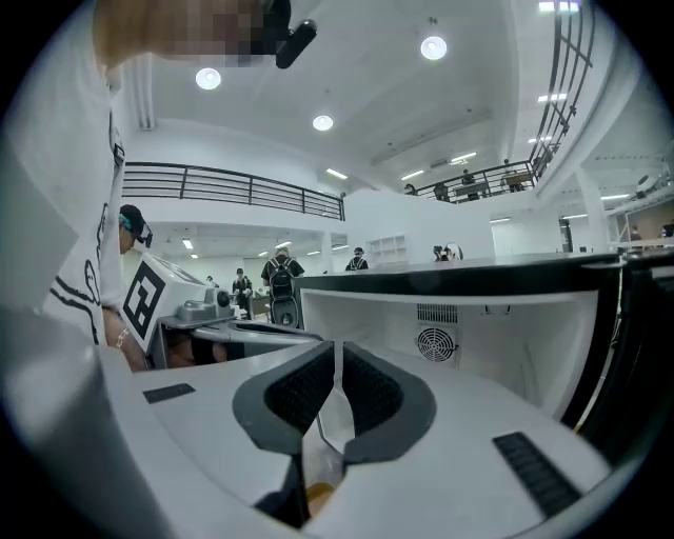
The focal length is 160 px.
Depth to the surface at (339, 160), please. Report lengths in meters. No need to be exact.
5.2 metres
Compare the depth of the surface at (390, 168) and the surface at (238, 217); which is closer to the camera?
The surface at (238, 217)
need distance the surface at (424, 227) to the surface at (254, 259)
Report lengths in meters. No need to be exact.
5.6 metres
